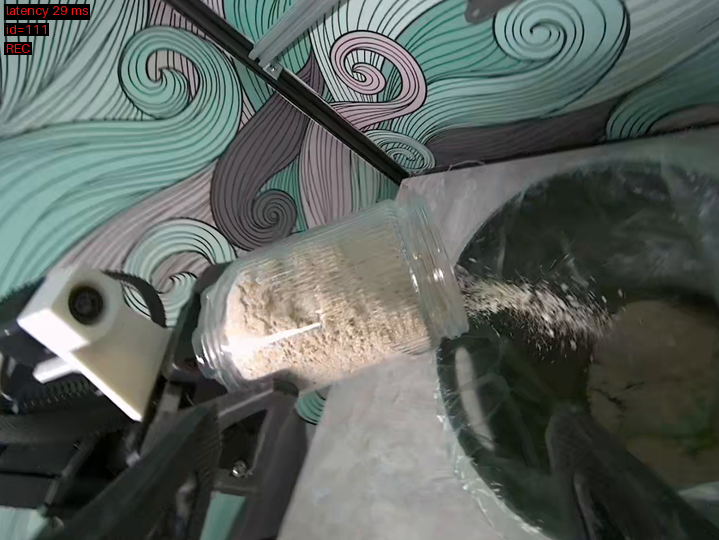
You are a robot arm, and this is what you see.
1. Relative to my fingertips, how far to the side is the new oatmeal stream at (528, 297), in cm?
13.3 to the right
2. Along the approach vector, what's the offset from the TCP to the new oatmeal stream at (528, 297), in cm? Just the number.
20.0
